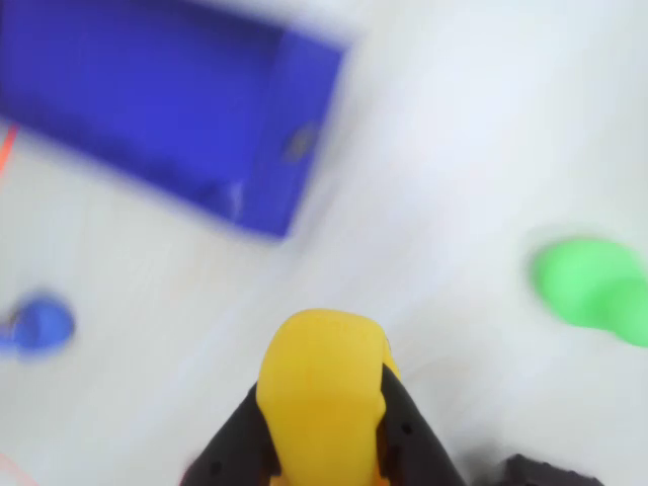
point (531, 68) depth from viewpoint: 208 mm
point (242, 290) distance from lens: 259 mm
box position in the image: (161, 105)
